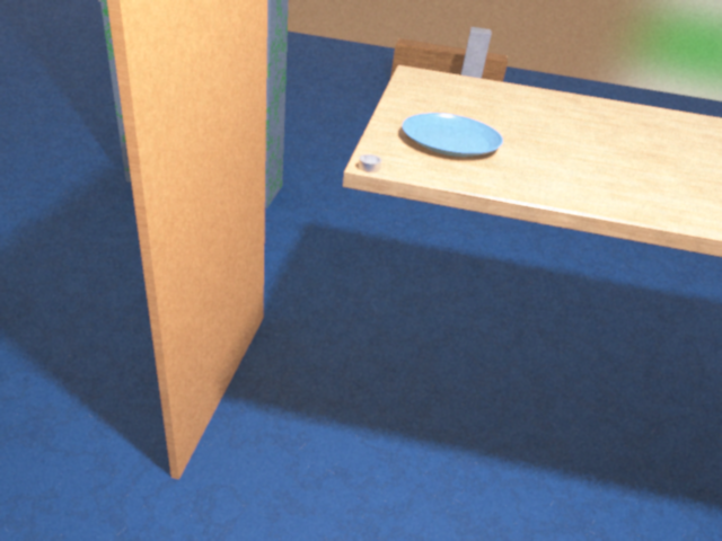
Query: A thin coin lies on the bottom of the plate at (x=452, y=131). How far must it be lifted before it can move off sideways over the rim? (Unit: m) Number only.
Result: 0.015
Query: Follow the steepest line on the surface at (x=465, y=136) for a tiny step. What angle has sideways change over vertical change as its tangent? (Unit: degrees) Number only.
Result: 90
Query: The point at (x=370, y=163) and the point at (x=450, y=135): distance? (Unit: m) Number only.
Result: 0.244
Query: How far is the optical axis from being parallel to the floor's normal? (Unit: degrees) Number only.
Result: 55
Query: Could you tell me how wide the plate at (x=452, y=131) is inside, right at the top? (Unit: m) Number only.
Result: 0.181
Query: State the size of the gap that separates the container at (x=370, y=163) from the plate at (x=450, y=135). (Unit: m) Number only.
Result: 0.103
